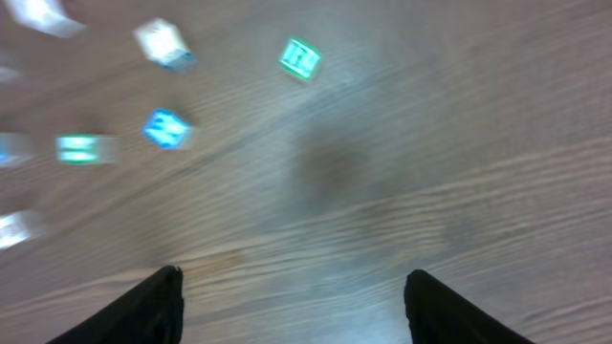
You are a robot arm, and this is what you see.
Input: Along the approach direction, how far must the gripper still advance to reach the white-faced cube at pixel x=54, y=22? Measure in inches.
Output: The gripper's remaining advance to be level with the white-faced cube at pixel x=54, y=22 is 10.0 in.
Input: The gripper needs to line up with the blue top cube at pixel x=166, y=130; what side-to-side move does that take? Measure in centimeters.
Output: For the fingers to line up with the blue top cube at pixel x=166, y=130, the hand should shift 13.4 cm to the left.
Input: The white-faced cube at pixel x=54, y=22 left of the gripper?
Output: Yep
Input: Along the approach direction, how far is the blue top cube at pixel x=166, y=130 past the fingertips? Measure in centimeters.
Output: To be level with the blue top cube at pixel x=166, y=130, the gripper must still advance 21.6 cm.
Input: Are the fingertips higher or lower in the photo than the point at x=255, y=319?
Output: In the photo, the fingertips appear higher than the point at x=255, y=319.
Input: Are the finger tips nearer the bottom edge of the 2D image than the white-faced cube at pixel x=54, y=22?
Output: Yep.
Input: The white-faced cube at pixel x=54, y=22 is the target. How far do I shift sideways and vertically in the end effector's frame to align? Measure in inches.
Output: The sideways and vertical offset from the gripper's axis to the white-faced cube at pixel x=54, y=22 is 9.5 in to the left and 3.1 in up.
